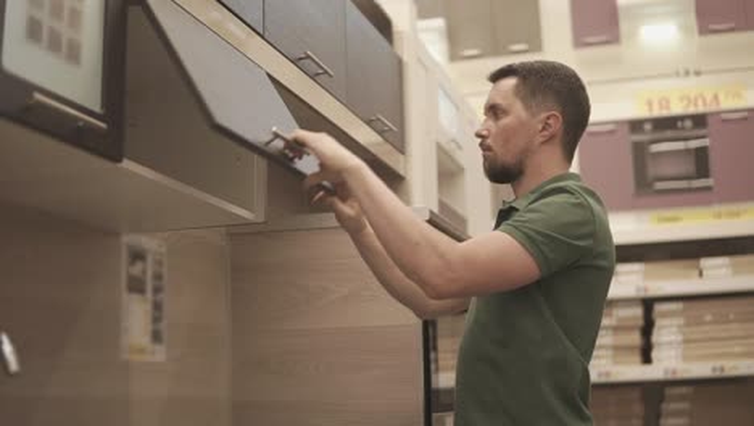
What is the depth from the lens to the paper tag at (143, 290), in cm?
207.8
